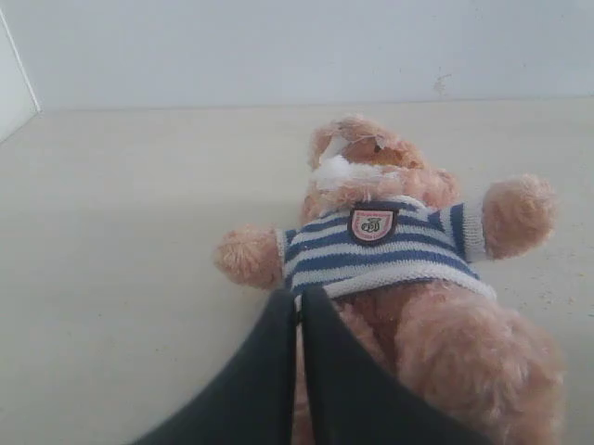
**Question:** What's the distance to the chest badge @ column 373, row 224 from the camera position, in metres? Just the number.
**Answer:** 0.290

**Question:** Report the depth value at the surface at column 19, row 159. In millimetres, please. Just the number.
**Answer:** 572

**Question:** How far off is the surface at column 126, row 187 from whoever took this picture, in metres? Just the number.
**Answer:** 0.509

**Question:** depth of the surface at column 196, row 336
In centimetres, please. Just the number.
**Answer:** 33.7

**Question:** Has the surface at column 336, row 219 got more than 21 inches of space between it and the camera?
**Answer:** No.

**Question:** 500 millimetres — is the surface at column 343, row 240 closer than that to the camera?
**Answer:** Yes.

